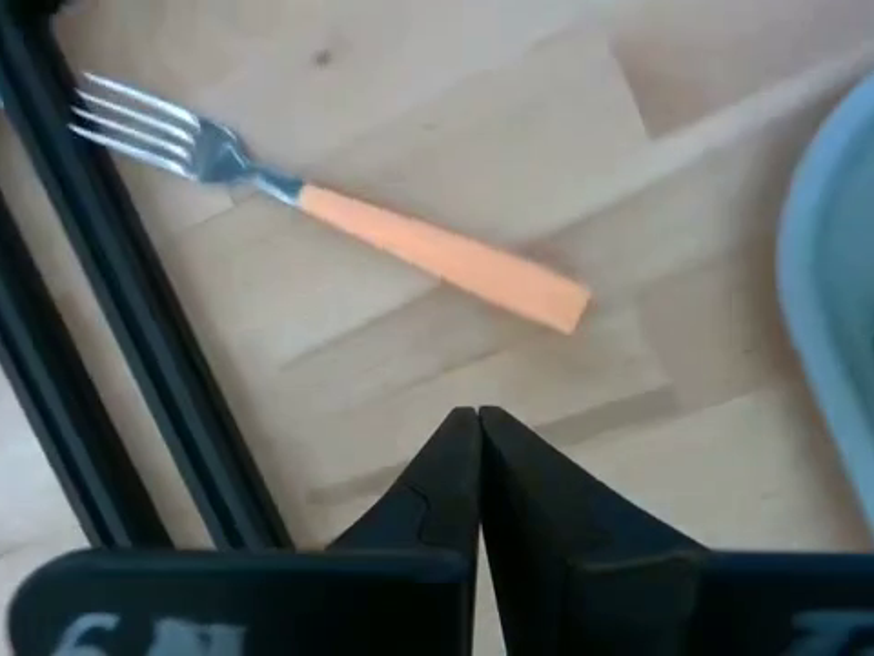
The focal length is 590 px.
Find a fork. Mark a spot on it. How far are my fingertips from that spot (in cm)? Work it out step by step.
Where the fingertips would meet: at (471, 436), depth ~ 11.0 cm
Fork: at (142, 126), depth ~ 23.1 cm
Forward = object depth - fingertip depth = 23.1 - 11.0 = 12.1 cm
Right of the fingertips ~ -11.8 cm
Down from the fingertips ~ -10.0 cm
Straight-line distance = sqrt(forward**2 + right**2 + down**2) = sqrt(12.1**2 + (-11.8)**2 + (-10.0)**2) = 19.6 cm
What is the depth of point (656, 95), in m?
0.20
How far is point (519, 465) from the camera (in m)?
0.08
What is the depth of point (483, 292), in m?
0.21
